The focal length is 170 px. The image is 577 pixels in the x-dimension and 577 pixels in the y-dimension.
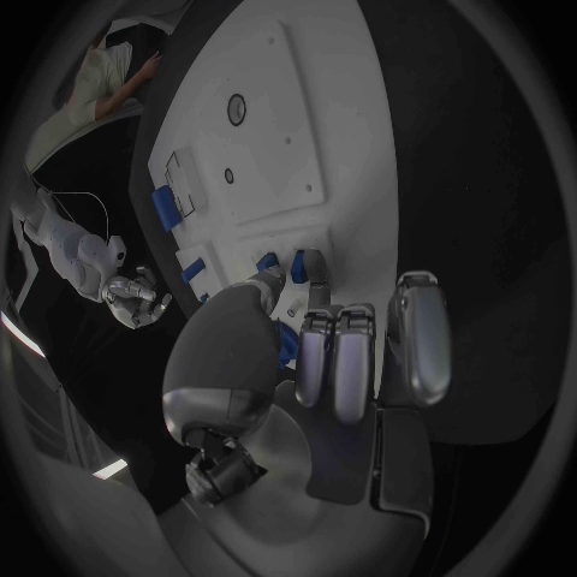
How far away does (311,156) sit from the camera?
0.10 m

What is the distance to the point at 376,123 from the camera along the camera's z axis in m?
0.07

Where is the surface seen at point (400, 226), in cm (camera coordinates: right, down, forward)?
(7.8, -3.6, 9.8)

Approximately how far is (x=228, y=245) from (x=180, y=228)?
157 millimetres

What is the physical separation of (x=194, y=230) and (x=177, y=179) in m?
0.08

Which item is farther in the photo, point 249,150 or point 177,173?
point 177,173

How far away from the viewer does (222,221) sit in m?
0.19

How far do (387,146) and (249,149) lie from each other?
107mm

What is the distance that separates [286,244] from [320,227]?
0.117 ft

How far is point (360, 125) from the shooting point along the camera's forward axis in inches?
3.14

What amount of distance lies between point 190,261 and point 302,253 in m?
0.25

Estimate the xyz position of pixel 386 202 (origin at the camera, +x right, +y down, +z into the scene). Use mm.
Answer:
(65, -48, 96)

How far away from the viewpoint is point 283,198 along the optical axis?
127 mm

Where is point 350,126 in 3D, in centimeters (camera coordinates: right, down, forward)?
(3.8, -8.5, 8.3)

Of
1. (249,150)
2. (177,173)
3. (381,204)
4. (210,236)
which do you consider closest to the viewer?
(381,204)

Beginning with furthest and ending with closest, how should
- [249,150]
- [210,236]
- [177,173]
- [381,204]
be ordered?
[210,236] → [177,173] → [249,150] → [381,204]

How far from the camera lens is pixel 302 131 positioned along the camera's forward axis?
93 millimetres

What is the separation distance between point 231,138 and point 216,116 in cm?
3.0

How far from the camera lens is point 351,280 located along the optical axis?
0.465ft

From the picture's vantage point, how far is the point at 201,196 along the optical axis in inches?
7.22

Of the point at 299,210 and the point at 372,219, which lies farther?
the point at 299,210

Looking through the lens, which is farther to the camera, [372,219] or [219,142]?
[219,142]

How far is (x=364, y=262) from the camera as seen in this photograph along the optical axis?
5.00 inches
